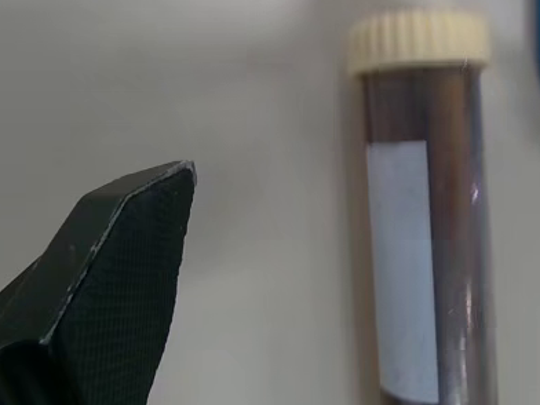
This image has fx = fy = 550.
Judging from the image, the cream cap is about 3.5 cm long.
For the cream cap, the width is 1.4 cm.
